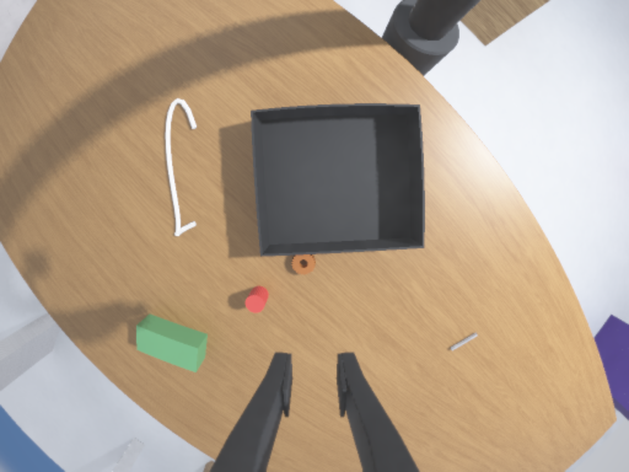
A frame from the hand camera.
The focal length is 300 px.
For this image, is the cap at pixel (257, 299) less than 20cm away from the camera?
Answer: Nope
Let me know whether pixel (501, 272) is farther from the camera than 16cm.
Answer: Yep
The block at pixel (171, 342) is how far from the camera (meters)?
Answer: Close to 0.345m.
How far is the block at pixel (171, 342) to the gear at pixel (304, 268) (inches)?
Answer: I get 8.1in.
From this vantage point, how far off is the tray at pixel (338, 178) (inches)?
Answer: Estimated at 13.3in.
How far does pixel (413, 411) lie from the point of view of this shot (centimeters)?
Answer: I'd estimate 40.9cm.
